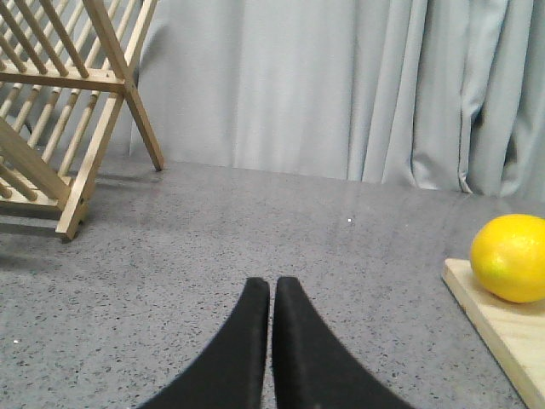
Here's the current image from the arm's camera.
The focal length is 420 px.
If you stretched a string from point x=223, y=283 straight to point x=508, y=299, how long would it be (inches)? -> 8.6 inches
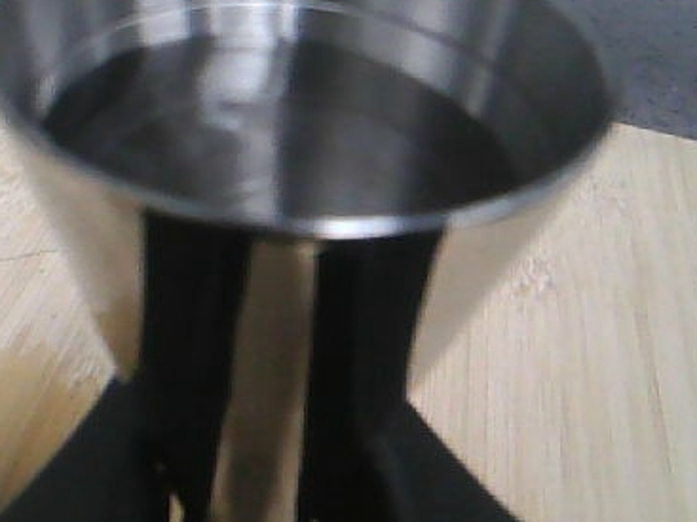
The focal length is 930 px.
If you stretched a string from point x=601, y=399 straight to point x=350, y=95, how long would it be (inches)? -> 5.6 inches
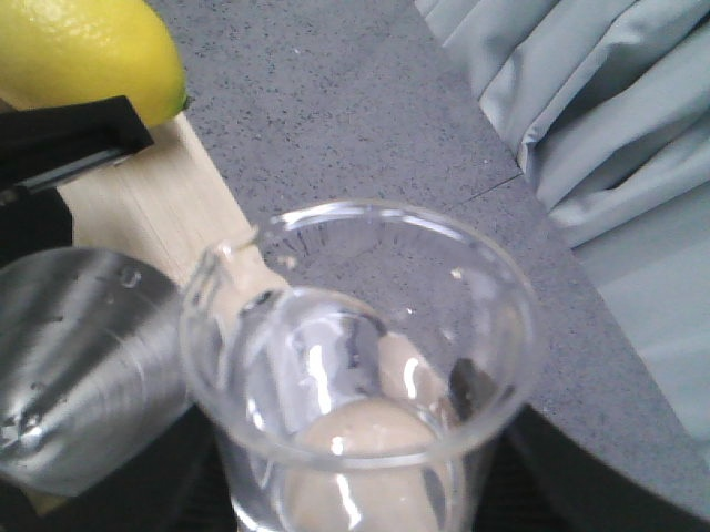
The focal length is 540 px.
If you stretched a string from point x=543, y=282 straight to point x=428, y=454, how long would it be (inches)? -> 16.5 inches
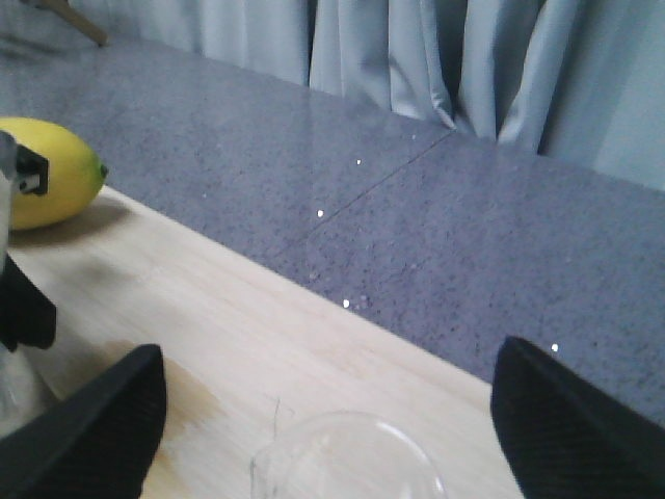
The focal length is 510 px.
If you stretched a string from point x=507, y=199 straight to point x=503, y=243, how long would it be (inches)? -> 2.8 inches
